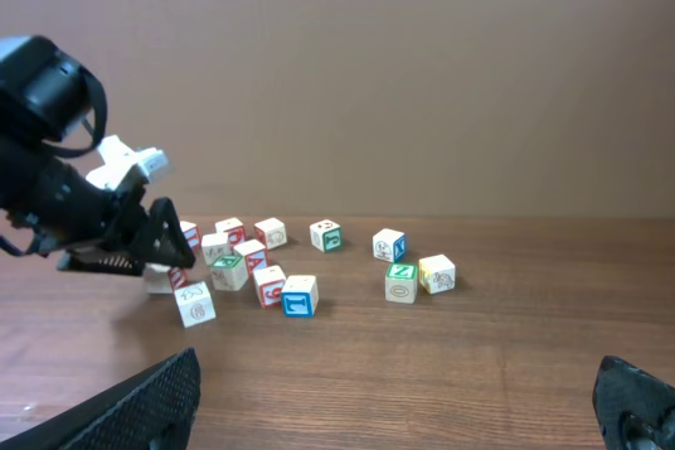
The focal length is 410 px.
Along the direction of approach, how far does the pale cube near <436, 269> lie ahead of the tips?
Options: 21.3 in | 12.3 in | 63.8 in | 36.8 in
12.3 in
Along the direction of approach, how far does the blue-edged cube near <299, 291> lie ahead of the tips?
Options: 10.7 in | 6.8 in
10.7 in
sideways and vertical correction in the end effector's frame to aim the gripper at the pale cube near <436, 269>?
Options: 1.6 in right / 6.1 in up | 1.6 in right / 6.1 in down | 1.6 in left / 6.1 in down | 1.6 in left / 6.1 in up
1.6 in right / 6.1 in down
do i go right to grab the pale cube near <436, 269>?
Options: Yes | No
Yes
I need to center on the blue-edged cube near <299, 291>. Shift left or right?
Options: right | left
left
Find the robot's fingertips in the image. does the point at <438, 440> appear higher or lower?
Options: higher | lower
lower
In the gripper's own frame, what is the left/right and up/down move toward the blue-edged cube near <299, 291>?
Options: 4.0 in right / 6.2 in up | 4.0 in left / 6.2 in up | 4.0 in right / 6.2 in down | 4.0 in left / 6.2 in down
4.0 in left / 6.2 in down
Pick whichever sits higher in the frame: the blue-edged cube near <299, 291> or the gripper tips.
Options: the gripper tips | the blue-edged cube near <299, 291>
the blue-edged cube near <299, 291>
